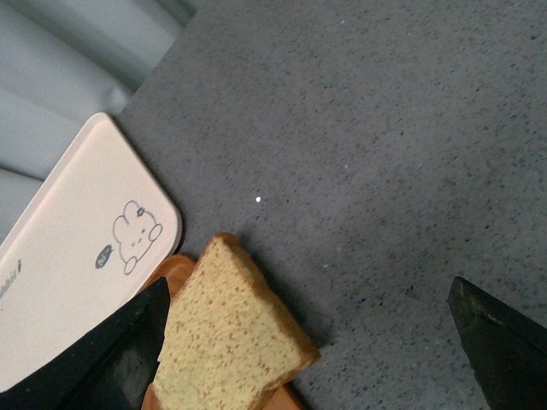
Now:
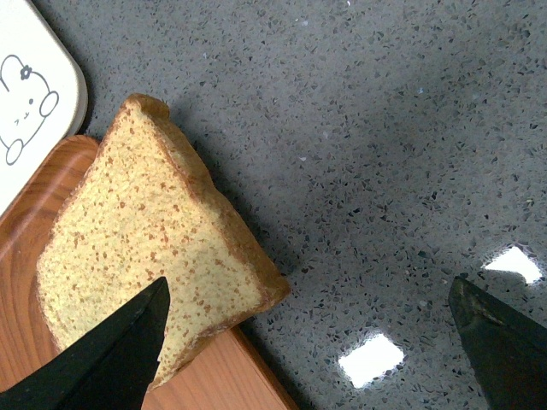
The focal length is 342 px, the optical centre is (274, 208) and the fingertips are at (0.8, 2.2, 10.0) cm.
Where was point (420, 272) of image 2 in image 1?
[408, 341]
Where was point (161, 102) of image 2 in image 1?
[233, 234]
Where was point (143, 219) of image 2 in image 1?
[224, 311]
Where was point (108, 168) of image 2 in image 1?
[201, 278]
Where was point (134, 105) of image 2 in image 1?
[219, 239]
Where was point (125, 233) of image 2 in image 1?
[212, 321]
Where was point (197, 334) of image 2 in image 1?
[261, 388]
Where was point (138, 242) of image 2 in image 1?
[221, 327]
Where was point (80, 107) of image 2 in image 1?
[177, 235]
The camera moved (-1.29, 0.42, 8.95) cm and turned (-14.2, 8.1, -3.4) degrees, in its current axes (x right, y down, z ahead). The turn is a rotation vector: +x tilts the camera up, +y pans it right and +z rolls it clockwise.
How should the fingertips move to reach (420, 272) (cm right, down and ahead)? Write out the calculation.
In image 1: (408, 341)
Lens distortion: small
Without the rotation = (408, 341) rotated by (14.2, -8.1, 3.4) degrees = (343, 252)
Parallax in x = 343 - 420 = -77 px
Pixels from centre = 343 - 274 = 69 px
Depth = (focal length × move right - pixels from centre × move ahead) / parallax = (342 × (-1.29) - 69 × 8.95) / (-77) = (-441.18 - 617.55) / (-77) = -1058.73 / (-77) = 13.7 cm
Right of the camera = (x - centre x) × depth / focal length = (420 - 274) × 13.7 / 342 = 5.8 cm
Down from the camera = (y - centre y) × depth / focal length = (272 - 208) × 13.7 / 342 = 2.6 cm
Offset = (right, down, depth) - fingertips = (5.8, 2.6, 13.7) - (0.8, 2.2, 10.0) = (5.0, 0.4, 3.7) cm
If I closed now, would that point be between the fingertips? no
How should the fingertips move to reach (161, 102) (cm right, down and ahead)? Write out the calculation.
In image 1: (233, 234)
Lens distortion: small
Without the rotation = (233, 234) rotated by (14.2, -8.1, 3.4) degrees = (183, 144)
Parallax in y = 144 - 102 = 42 px
Pixels from centre = 144 - 208 = -64 px
Depth = (focal length × move down - pixels from centre × move ahead) / parallax = (342 × 0.42 - (-64) × 8.95) / 42 = (143.64 - (-572.8)) / 42 = 716.44 / 42 = 17.1 cm
Right of the camera = (x - centre x) × depth / focal length = (161 - 274) × 17.1 / 342 = -5.7 cm
Down from the camera = (y - centre y) × depth / focal length = (102 - 208) × 17.1 / 342 = -5.3 cm
Offset = (right, down, depth) - fingertips = (-5.7, -5.3, 17.1) - (0.8, 2.2, 10.0) = (-6.5, -7.5, 7.1) cm
If I closed now, would that point be between the fingertips? no
